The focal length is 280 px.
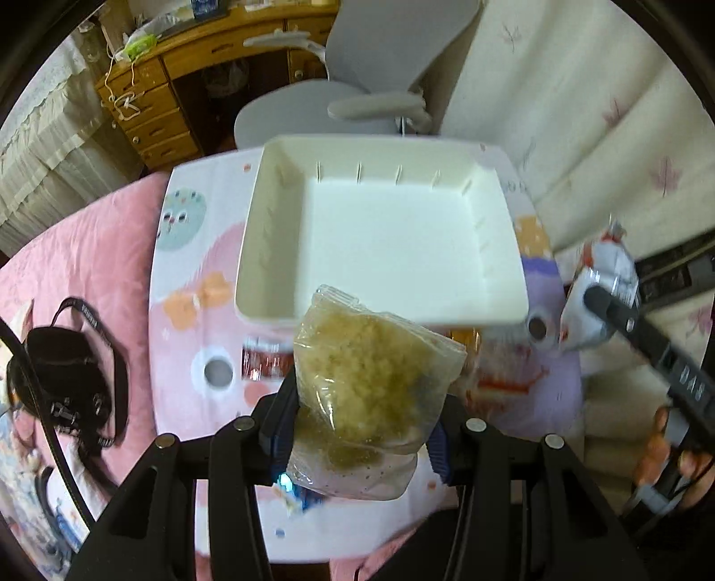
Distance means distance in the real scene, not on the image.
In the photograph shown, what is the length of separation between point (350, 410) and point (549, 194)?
499 mm

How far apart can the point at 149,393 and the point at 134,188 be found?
1.680 ft

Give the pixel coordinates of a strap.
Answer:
(120,387)

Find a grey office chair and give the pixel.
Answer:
(358,90)

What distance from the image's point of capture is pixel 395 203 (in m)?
0.387

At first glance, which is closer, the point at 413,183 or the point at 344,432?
the point at 344,432

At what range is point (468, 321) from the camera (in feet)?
0.855

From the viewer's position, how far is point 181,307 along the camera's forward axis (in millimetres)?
325

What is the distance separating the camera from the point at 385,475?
0.095 metres

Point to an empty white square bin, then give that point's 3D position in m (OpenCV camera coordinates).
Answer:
(268, 233), at (-0.114, -0.091, 0.337)

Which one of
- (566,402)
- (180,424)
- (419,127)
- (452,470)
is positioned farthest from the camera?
(419,127)

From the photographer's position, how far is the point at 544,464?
53mm

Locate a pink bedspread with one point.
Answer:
(90, 268)

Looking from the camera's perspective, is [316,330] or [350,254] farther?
[350,254]

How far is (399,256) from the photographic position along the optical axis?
36.5cm

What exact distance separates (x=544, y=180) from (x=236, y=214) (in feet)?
1.715

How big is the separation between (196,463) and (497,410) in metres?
0.368

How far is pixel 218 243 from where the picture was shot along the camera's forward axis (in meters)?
0.352

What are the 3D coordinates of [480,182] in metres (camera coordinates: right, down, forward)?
(0.184, -0.180, 0.351)

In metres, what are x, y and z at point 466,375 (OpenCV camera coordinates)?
(0.141, 0.092, 0.324)

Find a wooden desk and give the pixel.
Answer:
[179, 72]

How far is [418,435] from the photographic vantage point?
8.3 centimetres
